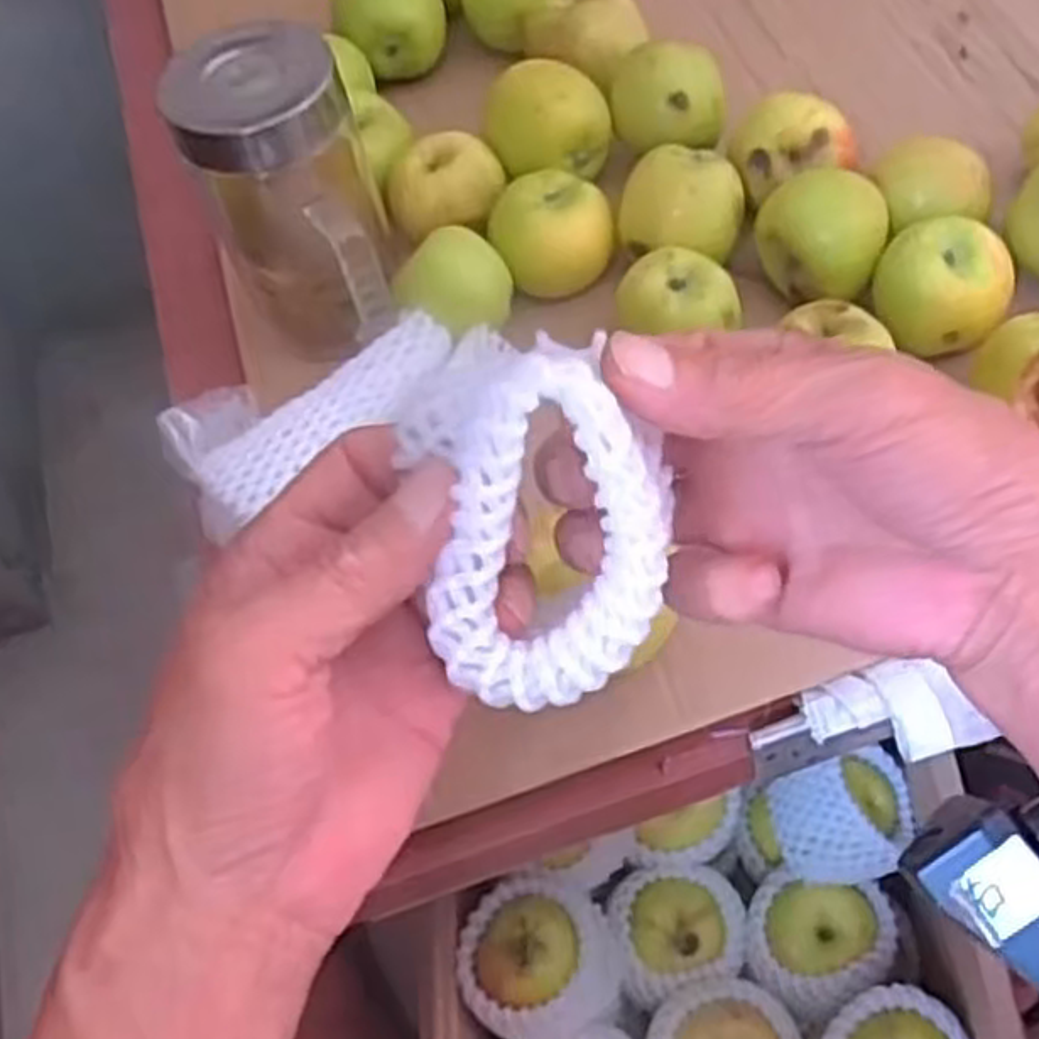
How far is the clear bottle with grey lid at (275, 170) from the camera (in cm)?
51.9
